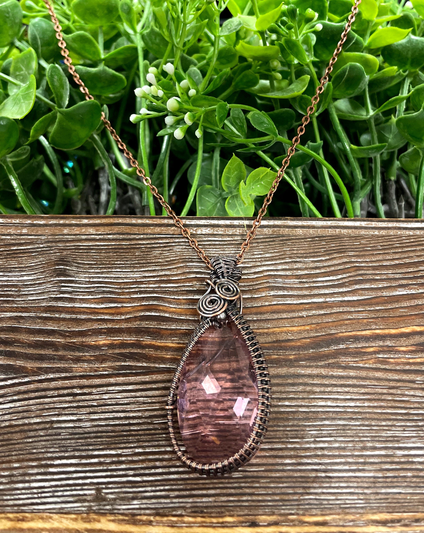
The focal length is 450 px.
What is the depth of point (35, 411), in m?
0.15
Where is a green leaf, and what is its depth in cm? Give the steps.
Pixel: (282, 88)
Edge pixels: (249, 92), (307, 85)
Span in pixels = sqrt((307 - 249)^2 + (92 - 85)^2) = 58 px
True span: about 2.1 cm
Distance from the camera = focal length * true span / span in pixels = 450 * 2.1 / 58 = 16.3 cm
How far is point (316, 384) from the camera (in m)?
0.15
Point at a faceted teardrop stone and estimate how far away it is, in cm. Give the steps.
Pixel: (217, 396)
Edge pixels: (210, 462), (229, 320)
Span in pixels = sqrt((229 - 210)^2 + (462 - 320)^2) = 143 px
True span: about 4.7 cm
Distance from the camera = focal length * true span / span in pixels = 450 * 4.7 / 143 = 14.8 cm
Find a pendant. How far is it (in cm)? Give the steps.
Pixel: (219, 383)
Edge pixels: (214, 474), (227, 257)
Span in pixels = sqrt((227 - 214)^2 + (474 - 257)^2) = 217 px
True span: about 7.1 cm
Distance from the camera = focal length * true span / span in pixels = 450 * 7.1 / 217 = 14.7 cm
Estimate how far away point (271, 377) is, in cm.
14.8
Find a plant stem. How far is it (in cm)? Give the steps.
Pixel: (143, 123)
Edge pixels: (138, 33), (153, 216)
Span in pixels = sqrt((153 - 138)^2 + (216 - 33)^2) = 184 px
True span: about 6.9 cm
Distance from the camera = focal length * true span / span in pixels = 450 * 6.9 / 184 = 16.9 cm
